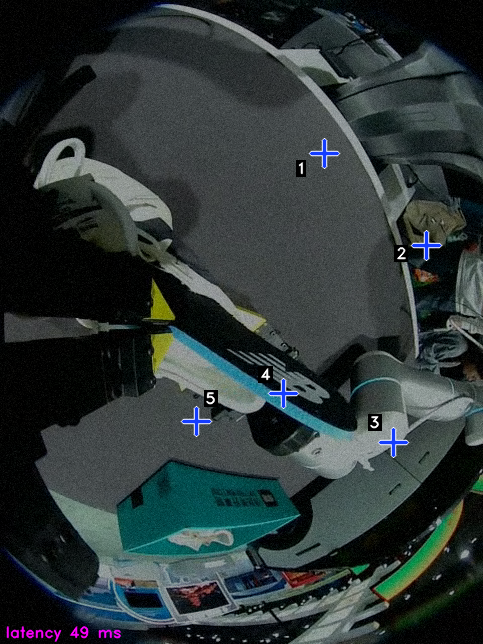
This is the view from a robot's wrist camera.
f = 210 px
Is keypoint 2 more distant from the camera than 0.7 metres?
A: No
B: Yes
B
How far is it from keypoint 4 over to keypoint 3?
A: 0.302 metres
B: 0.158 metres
A
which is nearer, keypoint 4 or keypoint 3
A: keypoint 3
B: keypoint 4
B
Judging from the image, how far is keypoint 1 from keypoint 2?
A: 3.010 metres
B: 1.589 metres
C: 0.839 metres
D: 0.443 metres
B
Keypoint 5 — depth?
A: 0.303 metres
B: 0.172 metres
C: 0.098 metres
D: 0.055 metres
A
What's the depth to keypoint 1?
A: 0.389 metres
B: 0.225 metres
B
